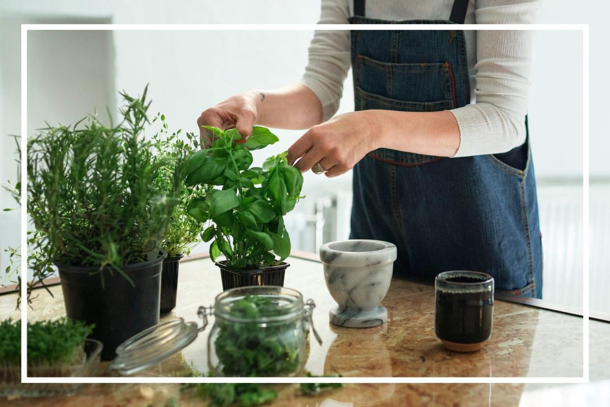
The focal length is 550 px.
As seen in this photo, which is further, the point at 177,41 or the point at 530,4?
the point at 177,41

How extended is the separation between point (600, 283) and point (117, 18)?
7.55 feet

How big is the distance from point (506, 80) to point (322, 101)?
482 mm

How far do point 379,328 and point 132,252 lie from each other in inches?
14.7

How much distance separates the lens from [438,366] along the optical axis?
0.69m

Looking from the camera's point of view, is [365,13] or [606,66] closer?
[365,13]

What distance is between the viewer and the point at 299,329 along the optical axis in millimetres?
633

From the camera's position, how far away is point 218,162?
79 centimetres

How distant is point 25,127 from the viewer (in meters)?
0.70

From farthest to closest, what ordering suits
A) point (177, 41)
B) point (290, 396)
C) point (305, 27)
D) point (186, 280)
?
point (177, 41), point (186, 280), point (305, 27), point (290, 396)

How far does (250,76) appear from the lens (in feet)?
7.06

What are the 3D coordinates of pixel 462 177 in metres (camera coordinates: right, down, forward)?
(0.32, -0.05, 1.11)

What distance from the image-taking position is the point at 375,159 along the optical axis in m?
1.23

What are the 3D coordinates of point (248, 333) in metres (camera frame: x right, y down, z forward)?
(-0.06, 0.14, 0.60)

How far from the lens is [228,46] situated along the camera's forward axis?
81.4 inches

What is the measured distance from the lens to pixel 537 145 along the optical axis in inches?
97.5

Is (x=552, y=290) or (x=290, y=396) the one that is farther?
(x=552, y=290)

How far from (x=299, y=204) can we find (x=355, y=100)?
3.94 ft

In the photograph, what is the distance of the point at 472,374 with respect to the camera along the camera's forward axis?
0.66 m

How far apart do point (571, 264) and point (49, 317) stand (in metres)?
2.34

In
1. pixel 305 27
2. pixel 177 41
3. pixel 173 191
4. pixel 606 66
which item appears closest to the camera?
pixel 173 191

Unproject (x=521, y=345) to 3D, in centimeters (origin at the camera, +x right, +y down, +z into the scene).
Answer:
(30, 19, 74)

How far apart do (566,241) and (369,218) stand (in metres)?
1.62
